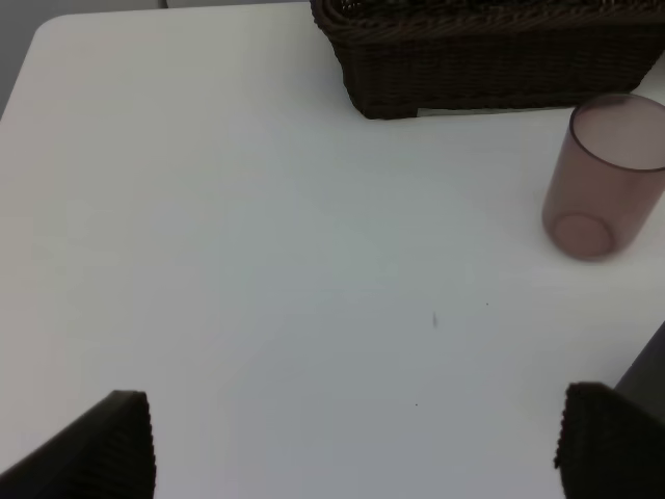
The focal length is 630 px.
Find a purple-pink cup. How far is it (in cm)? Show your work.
Pixel: (604, 178)
Edge pixels: (583, 260), (636, 96)
Size in pixels = √((636 - 583)² + (260 - 96)²) = 172 px
Actual size ≈ 11.7 cm
Distance from the camera = focal length × actual size / size in pixels = 630 × 11.7 / 172 = 42.9 cm
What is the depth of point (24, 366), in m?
0.420
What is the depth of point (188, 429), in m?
0.389
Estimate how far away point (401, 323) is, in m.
0.433
